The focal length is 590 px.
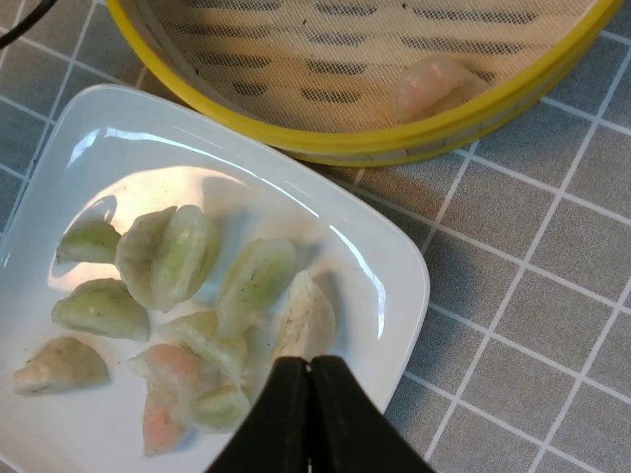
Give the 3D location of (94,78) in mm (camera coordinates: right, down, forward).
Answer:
(-141, -101, 378)

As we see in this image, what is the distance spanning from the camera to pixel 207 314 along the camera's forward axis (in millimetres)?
331

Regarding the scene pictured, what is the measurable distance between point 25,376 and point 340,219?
8.16 inches

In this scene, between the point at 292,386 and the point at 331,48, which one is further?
the point at 331,48

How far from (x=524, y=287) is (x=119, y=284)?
0.750 feet

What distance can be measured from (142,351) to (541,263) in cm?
23.1

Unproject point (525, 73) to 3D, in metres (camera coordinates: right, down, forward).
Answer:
(0.086, -0.067, 0.252)

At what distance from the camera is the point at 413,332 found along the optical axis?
0.992ft

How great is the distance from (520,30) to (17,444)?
1.228 ft

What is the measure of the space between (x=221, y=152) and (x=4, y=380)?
207mm

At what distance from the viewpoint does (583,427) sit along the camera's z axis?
0.31 meters

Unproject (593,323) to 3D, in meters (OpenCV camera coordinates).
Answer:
(0.140, 0.044, 0.308)

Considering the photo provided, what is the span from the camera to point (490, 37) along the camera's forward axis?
0.29 meters

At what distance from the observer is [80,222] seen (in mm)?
362

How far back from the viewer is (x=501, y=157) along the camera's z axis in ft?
1.05

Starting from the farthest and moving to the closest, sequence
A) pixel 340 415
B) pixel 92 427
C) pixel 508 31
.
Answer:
1. pixel 92 427
2. pixel 508 31
3. pixel 340 415

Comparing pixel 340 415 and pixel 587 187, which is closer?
pixel 340 415

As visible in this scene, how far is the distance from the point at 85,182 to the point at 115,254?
5.2 centimetres

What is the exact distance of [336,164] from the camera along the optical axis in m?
0.33

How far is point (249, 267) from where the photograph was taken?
31.6 cm

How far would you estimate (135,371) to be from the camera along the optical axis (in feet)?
1.14

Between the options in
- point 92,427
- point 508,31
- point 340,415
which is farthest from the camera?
point 92,427

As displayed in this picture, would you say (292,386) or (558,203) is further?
(558,203)
